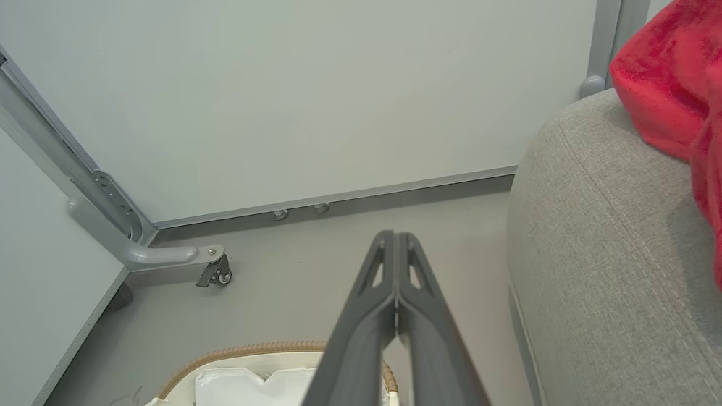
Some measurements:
Query: Can you see whether the spot at (227, 130) or the spot at (308, 51) is farther from the camera? Use a full sentence.
Result: For the spot at (227, 130) versus the spot at (308, 51), the deeper object is the spot at (227, 130).
Query: Need the closer of the spot at (267, 349) and the spot at (450, 27) to the camera. Use a full sentence.
Result: Of the two, the spot at (267, 349) and the spot at (450, 27), the one nearest the camera is the spot at (267, 349).
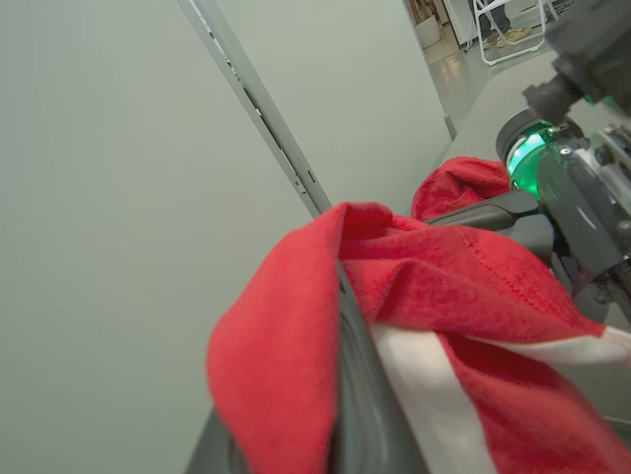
Query: Can you see whether the spot at (90, 407) or the spot at (346, 172) is farther from the camera? Use a full sentence.
Result: For the spot at (90, 407) versus the spot at (346, 172), the deeper object is the spot at (346, 172).
Query: Need the closer of the spot at (158, 149) and the spot at (271, 137) to the camera. Use a full sentence.
Result: Of the two, the spot at (158, 149) and the spot at (271, 137), the one nearest the camera is the spot at (158, 149).
